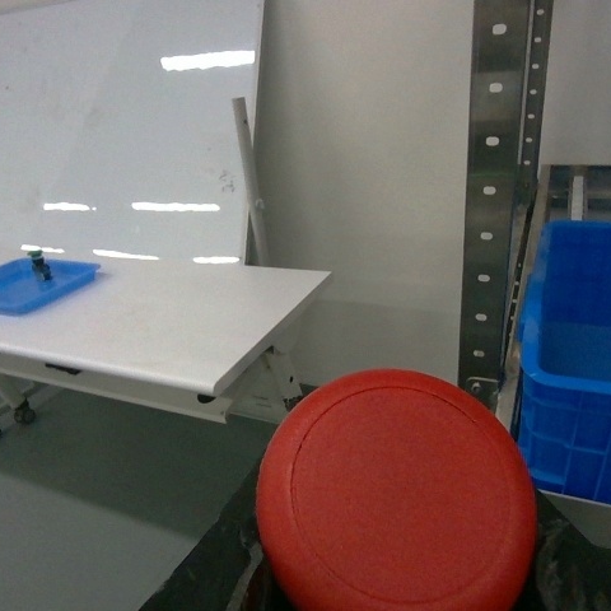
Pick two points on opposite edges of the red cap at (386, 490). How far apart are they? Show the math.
Real size: about 3.8 cm
Opposite edges: (257, 490), (533, 490)
Apparent size = 533 - 257 = 276 px
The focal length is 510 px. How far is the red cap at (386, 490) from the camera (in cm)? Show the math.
Distance from the camera = focal length * real size / apparent size = 510 * 3.8 / 276 = 7.0 cm
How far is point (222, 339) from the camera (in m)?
0.955
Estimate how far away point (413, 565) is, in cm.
6.2
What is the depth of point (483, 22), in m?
0.475
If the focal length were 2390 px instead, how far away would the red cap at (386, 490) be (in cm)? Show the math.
Distance from the camera = focal length * real size / apparent size = 2390 * 3.8 / 276 = 32.9 cm
